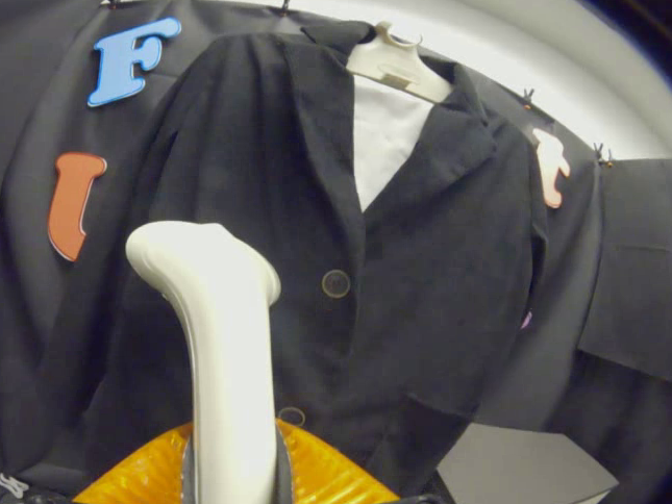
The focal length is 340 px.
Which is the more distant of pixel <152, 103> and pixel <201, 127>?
pixel <152, 103>
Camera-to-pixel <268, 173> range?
0.238 m
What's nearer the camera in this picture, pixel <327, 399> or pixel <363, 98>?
pixel <327, 399>
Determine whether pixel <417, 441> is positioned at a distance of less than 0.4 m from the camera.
yes
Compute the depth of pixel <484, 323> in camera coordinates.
0.268 m
